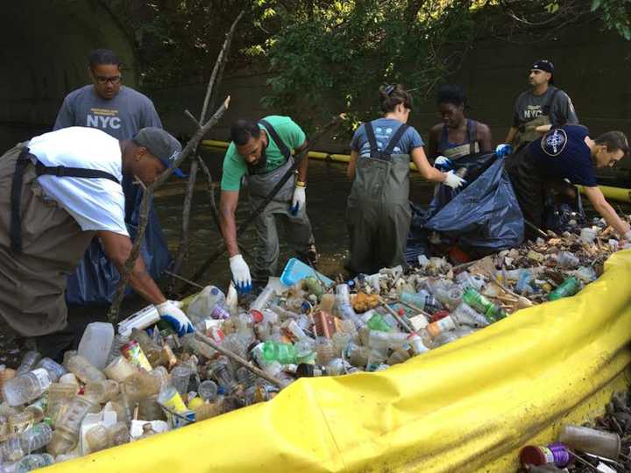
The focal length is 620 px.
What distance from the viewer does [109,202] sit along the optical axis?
2680 millimetres

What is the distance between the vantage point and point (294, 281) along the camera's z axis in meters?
4.30

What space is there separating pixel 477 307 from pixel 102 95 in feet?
9.92

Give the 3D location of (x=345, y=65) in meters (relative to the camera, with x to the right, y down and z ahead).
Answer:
(0.40, -2.29, 8.23)

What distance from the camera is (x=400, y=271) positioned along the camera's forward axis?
4.32 metres

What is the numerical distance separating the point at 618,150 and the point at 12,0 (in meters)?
17.3

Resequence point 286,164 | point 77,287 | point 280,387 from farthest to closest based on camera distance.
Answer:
point 286,164 > point 77,287 > point 280,387

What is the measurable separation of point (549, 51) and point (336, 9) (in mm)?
3300

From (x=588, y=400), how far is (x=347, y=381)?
131 centimetres

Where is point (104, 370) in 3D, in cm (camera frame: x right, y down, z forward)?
(-100, 64, 292)

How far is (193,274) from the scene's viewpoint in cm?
574

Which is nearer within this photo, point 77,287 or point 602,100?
point 77,287

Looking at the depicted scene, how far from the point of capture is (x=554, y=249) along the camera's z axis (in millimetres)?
4719

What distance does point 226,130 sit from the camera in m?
15.7

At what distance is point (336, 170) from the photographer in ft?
36.2

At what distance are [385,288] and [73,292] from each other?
2077 mm

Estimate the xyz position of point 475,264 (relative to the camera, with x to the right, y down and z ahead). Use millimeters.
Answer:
(1143, 204, 4402)

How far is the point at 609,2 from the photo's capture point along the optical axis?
18.6ft

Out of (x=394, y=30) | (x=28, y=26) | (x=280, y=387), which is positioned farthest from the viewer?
(x=28, y=26)

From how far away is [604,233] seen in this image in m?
5.04

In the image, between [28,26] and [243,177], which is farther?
[28,26]

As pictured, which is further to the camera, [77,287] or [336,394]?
[77,287]

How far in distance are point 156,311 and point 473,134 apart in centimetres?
318
